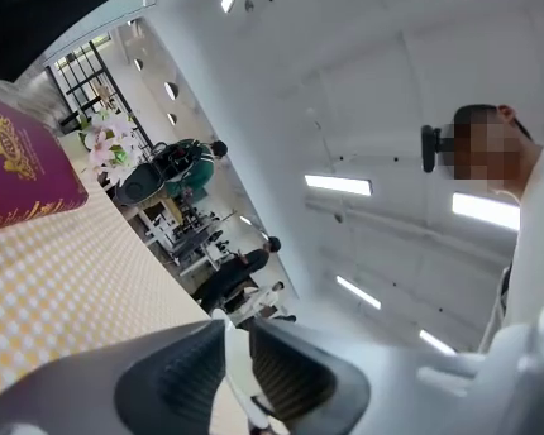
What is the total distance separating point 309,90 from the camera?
304.5 cm

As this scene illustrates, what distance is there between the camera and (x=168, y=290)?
0.52 metres

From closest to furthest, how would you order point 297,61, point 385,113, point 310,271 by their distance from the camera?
point 385,113 → point 297,61 → point 310,271

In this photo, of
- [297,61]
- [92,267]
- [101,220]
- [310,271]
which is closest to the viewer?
[92,267]

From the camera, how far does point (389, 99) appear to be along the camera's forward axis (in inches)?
86.67

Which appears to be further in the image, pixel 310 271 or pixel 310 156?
pixel 310 271

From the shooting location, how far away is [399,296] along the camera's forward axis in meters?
3.67

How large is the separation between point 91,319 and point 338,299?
20.388 ft

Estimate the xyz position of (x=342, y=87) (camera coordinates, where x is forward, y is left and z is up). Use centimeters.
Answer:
(260.3, -112.3, 194.9)

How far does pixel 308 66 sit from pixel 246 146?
6.182ft

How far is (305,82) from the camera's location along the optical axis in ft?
9.82

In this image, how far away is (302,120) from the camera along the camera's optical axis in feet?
11.77

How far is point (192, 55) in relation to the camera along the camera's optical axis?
2824 millimetres

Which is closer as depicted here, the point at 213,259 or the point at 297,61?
the point at 297,61

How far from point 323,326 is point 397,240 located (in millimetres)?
3180

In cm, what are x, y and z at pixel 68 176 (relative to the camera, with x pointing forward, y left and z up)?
(21.0, 33.8, 7.7)

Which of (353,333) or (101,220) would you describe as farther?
(353,333)

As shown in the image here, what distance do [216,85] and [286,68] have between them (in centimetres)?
134.7

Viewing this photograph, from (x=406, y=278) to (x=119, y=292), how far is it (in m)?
4.35

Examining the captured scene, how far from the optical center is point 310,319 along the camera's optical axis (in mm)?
5164

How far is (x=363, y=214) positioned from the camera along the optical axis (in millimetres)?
3532

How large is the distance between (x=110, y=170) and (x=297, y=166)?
4.42 meters

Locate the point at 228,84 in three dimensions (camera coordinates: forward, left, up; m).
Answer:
(3.328, 0.771, 2.691)
